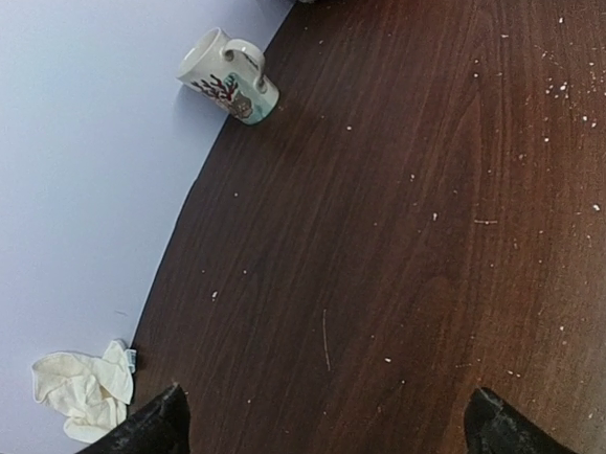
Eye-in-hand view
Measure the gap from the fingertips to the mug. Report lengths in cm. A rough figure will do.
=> 44
